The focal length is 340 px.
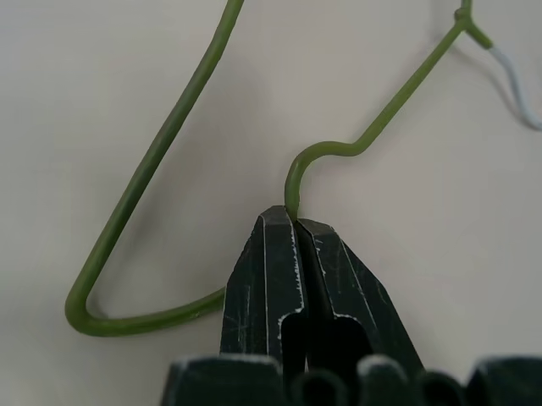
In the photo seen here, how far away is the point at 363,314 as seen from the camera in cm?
5.9

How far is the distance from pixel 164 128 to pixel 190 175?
1.5cm

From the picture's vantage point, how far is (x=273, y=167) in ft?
0.36

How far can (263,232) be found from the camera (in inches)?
2.97

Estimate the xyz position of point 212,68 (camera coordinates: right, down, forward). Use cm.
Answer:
(-1.7, -4.2, 10.5)

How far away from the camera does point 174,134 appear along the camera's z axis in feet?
0.33

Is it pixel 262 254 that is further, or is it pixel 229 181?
pixel 229 181

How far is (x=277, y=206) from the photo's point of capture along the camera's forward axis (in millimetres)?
105

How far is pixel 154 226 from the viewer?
9.6cm

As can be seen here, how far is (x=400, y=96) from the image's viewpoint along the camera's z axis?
13.4 cm

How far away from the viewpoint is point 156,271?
0.307ft

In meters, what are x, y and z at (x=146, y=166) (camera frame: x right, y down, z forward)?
(-0.034, -0.010, 0.095)

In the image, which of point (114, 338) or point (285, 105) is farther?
point (285, 105)

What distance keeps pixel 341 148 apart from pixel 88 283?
0.291 ft

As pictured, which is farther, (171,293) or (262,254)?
(171,293)

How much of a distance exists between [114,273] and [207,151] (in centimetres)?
4.4
